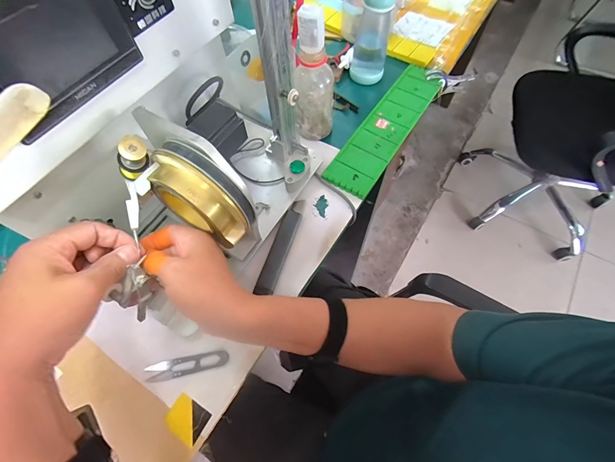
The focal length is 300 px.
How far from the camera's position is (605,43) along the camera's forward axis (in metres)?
1.240

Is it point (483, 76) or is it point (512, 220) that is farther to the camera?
point (483, 76)

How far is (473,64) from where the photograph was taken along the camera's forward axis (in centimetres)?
152.0

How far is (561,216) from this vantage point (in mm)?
1160

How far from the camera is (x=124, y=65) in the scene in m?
0.298

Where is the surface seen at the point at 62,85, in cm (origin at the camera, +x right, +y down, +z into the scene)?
(-20.9, -12.4, 25.8)

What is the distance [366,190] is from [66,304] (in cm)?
41.2

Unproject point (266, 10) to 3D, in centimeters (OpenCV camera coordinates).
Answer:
(-4.3, -23.0, 31.6)

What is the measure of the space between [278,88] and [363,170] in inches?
7.85

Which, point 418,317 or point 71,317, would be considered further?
point 418,317

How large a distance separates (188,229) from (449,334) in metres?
0.307

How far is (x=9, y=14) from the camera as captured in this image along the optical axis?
21.2cm

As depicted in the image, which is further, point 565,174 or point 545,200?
point 545,200

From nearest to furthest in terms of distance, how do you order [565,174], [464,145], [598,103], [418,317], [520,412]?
[520,412] < [418,317] < [565,174] < [598,103] < [464,145]

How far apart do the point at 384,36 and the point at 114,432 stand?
0.735 m

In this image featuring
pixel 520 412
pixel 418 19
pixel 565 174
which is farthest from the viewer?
pixel 565 174

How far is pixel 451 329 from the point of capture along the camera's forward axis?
1.112 feet

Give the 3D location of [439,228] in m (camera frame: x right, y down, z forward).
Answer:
(0.563, -0.012, 1.293)

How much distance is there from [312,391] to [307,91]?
0.566m

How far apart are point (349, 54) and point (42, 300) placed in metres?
0.653

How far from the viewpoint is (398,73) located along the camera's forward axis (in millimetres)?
650

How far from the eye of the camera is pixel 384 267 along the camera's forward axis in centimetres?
125.6

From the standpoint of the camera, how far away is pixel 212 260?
29.6cm
